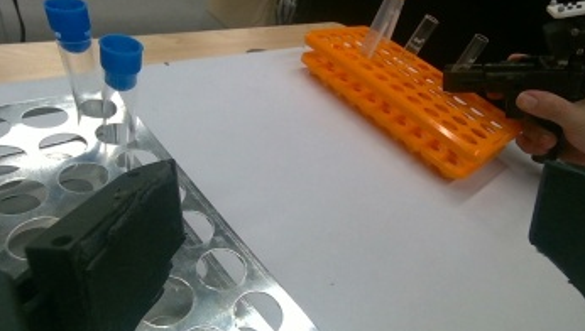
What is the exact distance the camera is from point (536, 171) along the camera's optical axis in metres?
0.419

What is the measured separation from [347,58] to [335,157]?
127 mm

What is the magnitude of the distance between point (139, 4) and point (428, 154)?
2.149m

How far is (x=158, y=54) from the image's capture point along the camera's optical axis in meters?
0.437

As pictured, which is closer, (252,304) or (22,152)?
(252,304)

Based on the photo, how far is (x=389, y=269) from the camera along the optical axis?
0.841 feet

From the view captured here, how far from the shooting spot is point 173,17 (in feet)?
6.667

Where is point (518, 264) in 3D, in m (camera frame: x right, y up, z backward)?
(0.189, -0.083, -0.292)

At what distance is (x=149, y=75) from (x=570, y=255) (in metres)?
0.366

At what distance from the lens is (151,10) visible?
203.5 centimetres

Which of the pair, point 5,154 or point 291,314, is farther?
point 5,154

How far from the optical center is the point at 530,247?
1.022 feet

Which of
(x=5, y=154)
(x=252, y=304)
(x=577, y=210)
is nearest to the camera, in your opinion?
(x=577, y=210)

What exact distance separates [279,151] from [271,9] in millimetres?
1679

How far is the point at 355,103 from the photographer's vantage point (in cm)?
40.4

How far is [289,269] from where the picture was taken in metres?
0.237

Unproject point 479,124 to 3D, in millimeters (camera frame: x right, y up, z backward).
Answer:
(190, 42, -359)

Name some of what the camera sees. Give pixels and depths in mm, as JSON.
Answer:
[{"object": "metal rack", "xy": [34, 168], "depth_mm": 159}]
